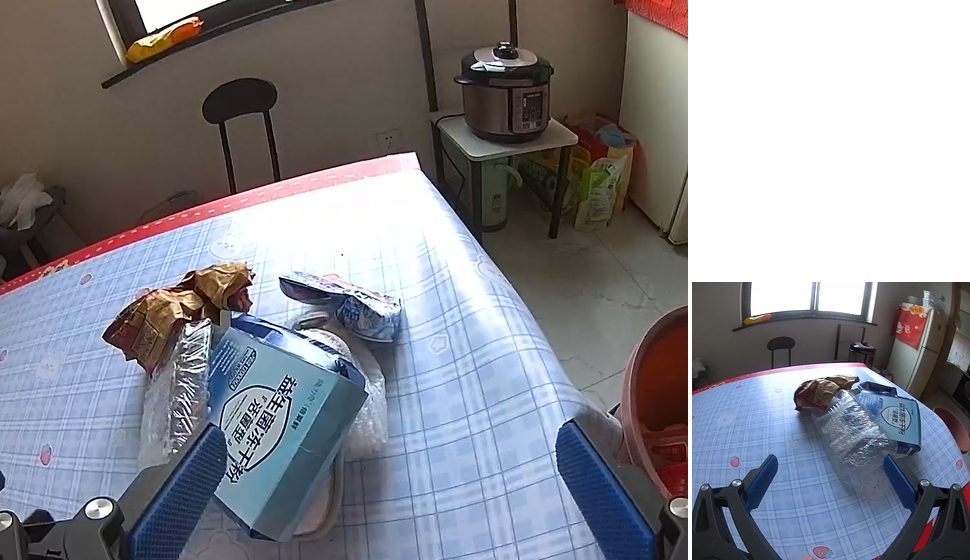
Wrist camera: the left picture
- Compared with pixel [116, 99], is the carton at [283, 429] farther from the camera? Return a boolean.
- false
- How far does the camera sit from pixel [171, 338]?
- approx. 34.6 cm
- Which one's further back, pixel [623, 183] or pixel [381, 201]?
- pixel [623, 183]
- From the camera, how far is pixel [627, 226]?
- approx. 134.2 cm
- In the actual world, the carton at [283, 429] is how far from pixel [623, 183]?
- approx. 159.8 cm
